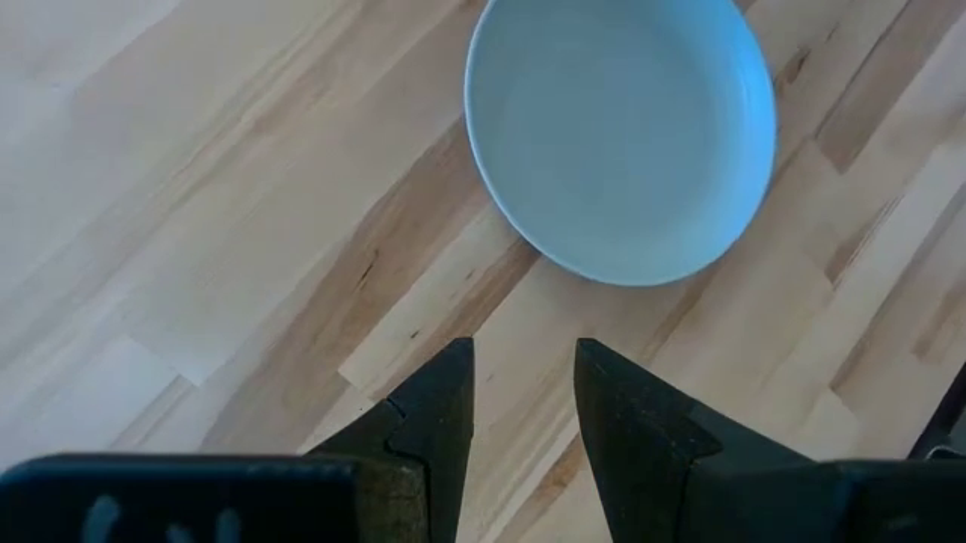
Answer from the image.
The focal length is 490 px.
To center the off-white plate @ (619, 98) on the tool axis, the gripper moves 7 centimeters right and 6 centimeters up.
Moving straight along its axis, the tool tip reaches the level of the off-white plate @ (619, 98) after 22 centimeters.
